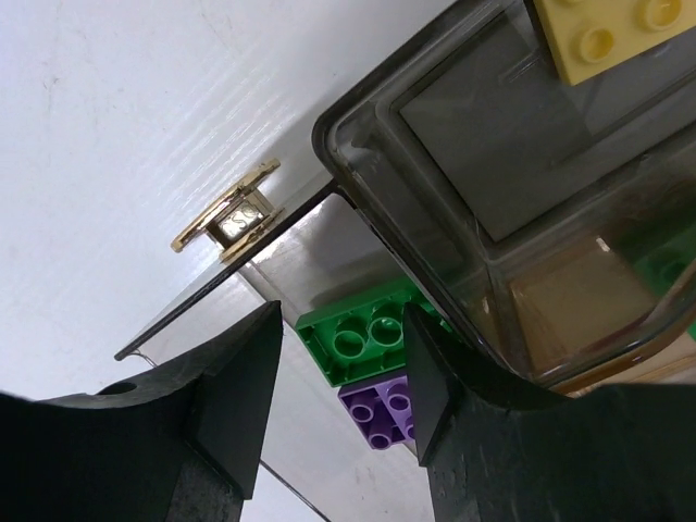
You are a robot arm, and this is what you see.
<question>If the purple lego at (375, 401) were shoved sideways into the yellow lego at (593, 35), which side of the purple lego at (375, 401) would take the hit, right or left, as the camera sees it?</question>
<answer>right</answer>
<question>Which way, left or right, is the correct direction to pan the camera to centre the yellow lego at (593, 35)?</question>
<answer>right</answer>
